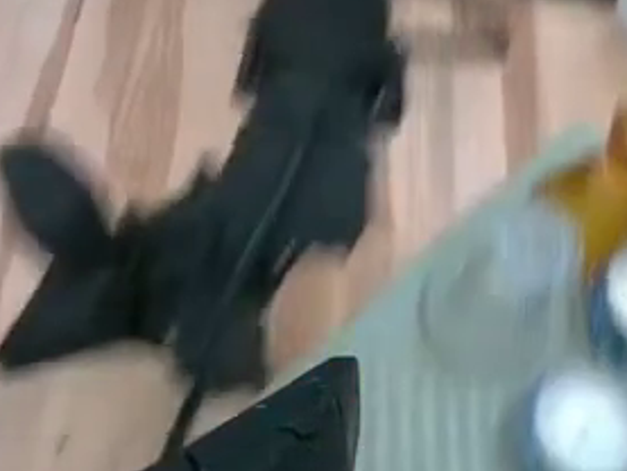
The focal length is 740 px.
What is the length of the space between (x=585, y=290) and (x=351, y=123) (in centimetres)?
15.6

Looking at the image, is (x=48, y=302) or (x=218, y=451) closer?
(x=218, y=451)

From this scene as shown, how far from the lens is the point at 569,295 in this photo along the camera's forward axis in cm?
37.1

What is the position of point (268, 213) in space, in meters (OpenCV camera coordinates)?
(-0.017, -0.009, 0.318)

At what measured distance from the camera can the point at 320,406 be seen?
3.45 inches

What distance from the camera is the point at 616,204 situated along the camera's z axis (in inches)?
13.82

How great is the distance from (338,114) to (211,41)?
356 mm

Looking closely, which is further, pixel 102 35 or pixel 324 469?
pixel 102 35

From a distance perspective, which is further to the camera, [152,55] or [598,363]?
[152,55]

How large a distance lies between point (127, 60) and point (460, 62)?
0.900 ft

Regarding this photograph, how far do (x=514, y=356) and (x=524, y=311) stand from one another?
26mm

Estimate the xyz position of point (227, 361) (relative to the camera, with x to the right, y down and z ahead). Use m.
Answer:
(-0.037, 0.058, 0.350)

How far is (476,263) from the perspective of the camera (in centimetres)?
38.2

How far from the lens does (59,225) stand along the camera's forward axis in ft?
1.115

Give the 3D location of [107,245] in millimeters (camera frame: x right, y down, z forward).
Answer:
(-90, 5, 361)

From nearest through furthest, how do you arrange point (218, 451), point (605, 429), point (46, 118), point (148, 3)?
point (218, 451) < point (605, 429) < point (46, 118) < point (148, 3)

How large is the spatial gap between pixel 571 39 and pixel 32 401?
21.02 inches

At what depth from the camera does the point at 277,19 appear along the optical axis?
0.362m

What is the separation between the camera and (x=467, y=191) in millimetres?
585

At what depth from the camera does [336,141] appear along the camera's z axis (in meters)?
0.316

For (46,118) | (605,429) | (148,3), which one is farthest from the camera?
(148,3)

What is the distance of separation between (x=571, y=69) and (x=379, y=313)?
40.1 cm

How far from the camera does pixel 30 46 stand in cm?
63.5
